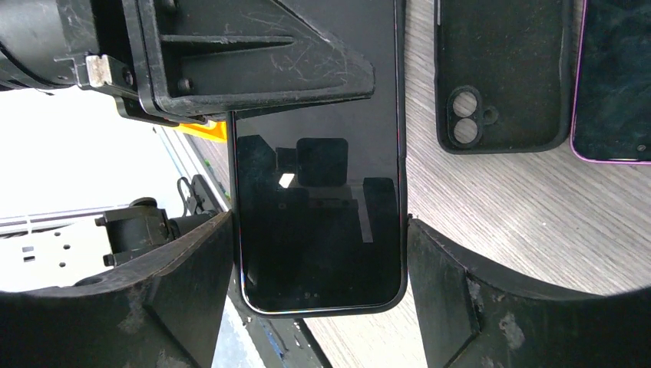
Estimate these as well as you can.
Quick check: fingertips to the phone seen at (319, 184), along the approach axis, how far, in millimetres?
7 millimetres
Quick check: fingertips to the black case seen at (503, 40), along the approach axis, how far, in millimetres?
113 millimetres
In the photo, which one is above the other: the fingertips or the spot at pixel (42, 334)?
the fingertips
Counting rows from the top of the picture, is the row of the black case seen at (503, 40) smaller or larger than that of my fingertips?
smaller
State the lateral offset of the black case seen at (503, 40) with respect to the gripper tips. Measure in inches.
right 4 inches
